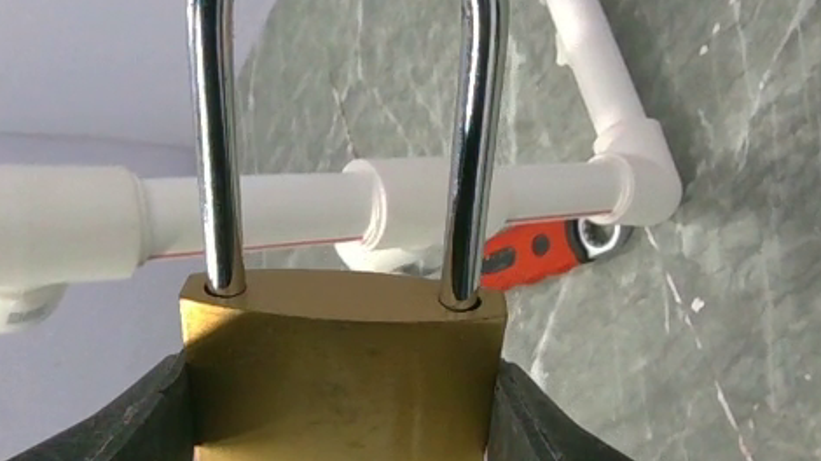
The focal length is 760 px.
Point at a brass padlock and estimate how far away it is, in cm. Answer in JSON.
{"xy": [343, 360], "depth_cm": 13.2}
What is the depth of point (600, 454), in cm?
9.6
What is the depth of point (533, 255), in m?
0.441
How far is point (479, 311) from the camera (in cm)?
13.3
